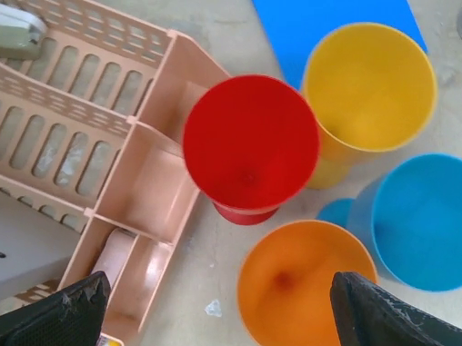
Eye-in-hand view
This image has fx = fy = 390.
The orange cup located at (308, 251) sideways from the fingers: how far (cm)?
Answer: 5.1 cm right.
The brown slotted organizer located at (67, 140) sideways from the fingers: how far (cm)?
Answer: 17.3 cm left.
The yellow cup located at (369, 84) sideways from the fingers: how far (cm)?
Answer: 10.0 cm right.
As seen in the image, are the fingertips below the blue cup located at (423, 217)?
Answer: Yes.
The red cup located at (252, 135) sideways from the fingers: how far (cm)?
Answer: 1.1 cm right.
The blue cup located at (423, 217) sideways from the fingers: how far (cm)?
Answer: 14.2 cm right.
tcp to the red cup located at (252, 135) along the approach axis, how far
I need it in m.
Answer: 0.156 m.
